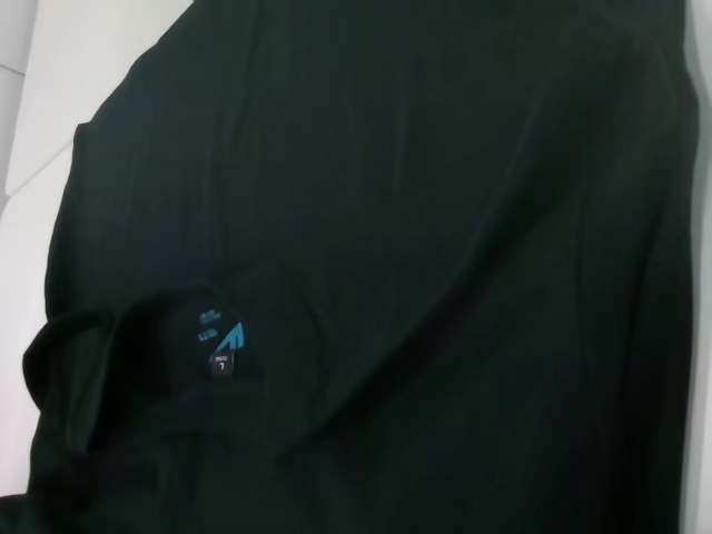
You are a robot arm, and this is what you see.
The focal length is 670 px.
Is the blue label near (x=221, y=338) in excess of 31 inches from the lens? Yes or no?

no

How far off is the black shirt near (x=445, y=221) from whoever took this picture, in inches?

roughly 10.3 inches

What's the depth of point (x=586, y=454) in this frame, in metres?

roughly 0.202 metres

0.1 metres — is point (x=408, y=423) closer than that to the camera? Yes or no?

no

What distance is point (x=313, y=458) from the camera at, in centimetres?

roughly 28.7 centimetres

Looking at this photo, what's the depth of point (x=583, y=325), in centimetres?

roughly 21.0 centimetres

